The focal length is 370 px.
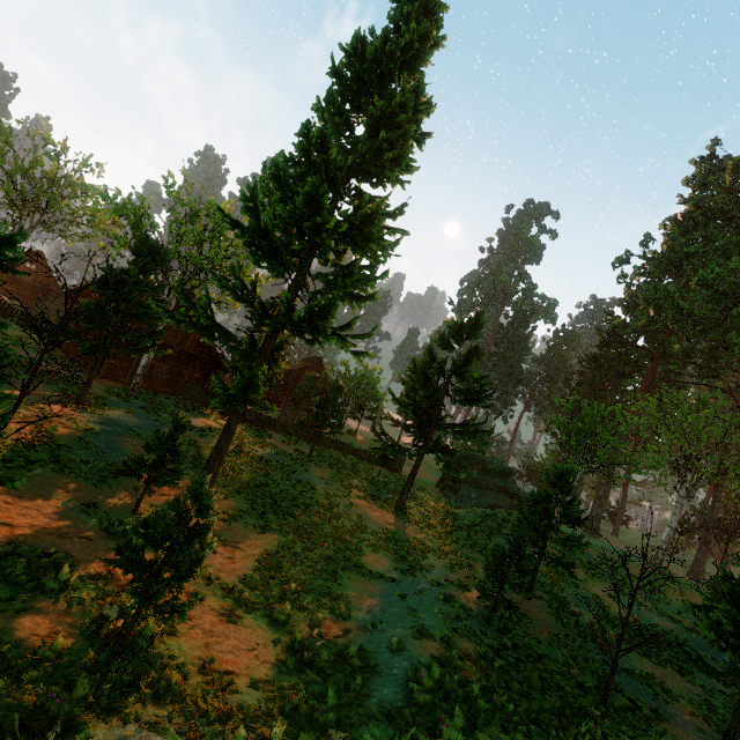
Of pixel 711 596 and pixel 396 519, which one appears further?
pixel 396 519

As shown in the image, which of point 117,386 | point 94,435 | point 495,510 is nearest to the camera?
point 94,435

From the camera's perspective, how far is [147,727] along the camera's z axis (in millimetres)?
5762

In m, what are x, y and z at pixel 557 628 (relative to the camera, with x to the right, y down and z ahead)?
(7.26, 9.99, 14.30)

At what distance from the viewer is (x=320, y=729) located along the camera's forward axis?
7148mm

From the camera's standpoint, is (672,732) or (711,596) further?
(711,596)

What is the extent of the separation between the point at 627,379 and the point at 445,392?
100ft

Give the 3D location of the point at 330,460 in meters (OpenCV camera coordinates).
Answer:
(-3.17, 7.22, 29.44)

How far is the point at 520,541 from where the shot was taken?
13398 mm

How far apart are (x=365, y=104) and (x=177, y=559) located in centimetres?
1943

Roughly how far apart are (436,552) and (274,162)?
20191mm

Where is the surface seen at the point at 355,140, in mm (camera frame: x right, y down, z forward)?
(-671, -10662, 17188)

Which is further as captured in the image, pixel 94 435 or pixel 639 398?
pixel 639 398

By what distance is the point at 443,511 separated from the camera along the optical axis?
27.0 meters

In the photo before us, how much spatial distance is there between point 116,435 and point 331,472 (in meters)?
13.6

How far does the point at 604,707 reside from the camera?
392 inches

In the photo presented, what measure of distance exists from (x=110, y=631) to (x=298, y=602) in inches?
226

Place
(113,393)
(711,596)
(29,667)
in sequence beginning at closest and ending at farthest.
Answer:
(29,667), (711,596), (113,393)

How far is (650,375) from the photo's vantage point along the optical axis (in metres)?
39.6

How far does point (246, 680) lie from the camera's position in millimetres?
8055

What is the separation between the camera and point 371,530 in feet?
66.9

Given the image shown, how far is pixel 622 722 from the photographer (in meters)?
9.80

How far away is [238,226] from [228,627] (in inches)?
517
